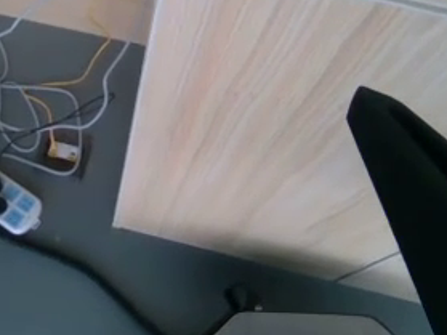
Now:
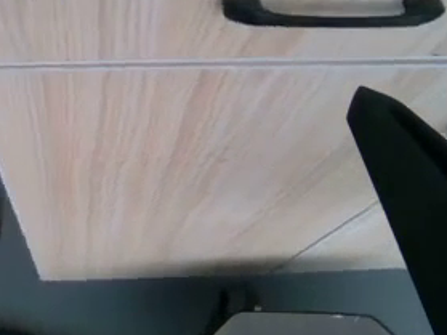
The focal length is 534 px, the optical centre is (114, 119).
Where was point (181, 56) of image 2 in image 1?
out of view
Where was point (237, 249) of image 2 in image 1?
[314, 238]
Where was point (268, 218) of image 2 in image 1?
[361, 205]
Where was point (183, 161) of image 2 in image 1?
[311, 109]
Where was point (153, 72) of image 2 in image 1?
out of view
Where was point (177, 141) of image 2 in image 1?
[316, 83]
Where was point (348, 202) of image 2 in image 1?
out of view
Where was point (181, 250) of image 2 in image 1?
[260, 224]
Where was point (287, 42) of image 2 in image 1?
out of view
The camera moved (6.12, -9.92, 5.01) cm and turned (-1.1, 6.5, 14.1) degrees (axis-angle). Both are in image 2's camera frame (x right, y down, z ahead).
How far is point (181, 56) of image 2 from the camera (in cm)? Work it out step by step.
Same point in image 1: out of view, so can't triangulate
Depth by eye ≈ 34.3 cm
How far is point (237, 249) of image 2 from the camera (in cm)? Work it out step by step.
Same point in image 1: (314, 238)
Lens distortion: small
Without the rotation = (314, 238) rotated by (1.1, -6.5, -14.1) degrees = (268, 180)
Parallax in y = 180 − 249 = -69 px
Pixels from centre = 180 − 119 = 61 px
Depth = (focal length × move down − pixels from centre × move ahead) / parallax = (534 × (-9.92) − 61 × 5.01) / (-69) = (-5297.28 − 305.61) / (-69) = -5602.89 / (-69) = 81.2 cm
